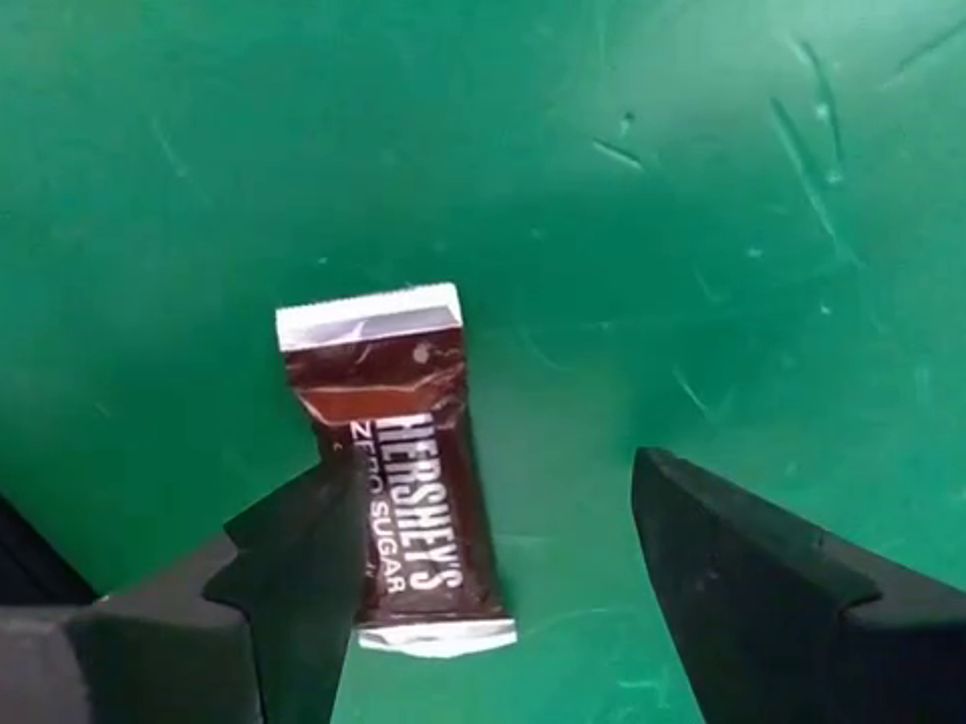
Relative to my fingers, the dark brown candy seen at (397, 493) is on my left.
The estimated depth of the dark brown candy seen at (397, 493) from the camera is 11.3 centimetres.
